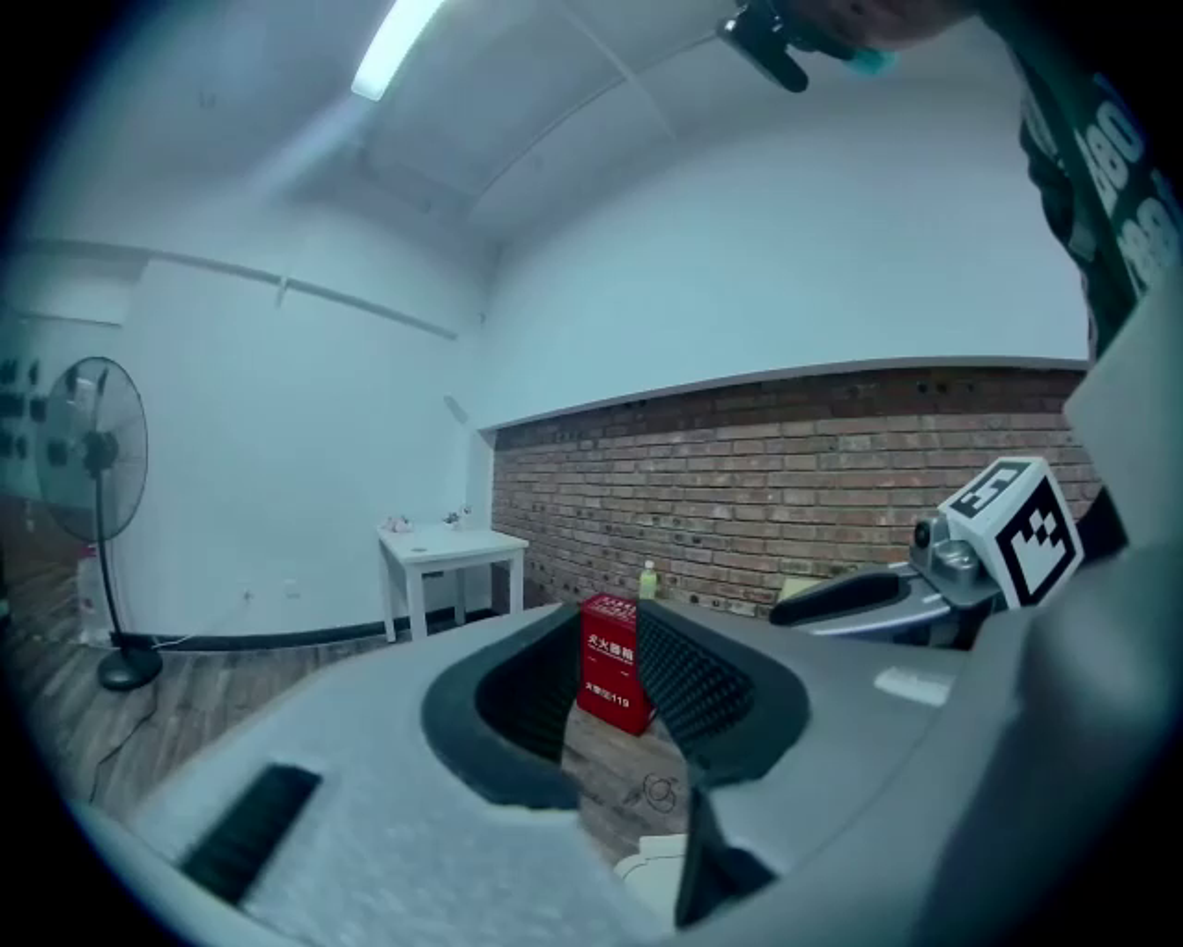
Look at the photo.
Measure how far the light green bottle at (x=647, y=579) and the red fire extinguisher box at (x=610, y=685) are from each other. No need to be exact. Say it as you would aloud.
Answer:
Nineteen inches
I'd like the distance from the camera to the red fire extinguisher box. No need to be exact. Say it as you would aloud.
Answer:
Thirty-eight inches
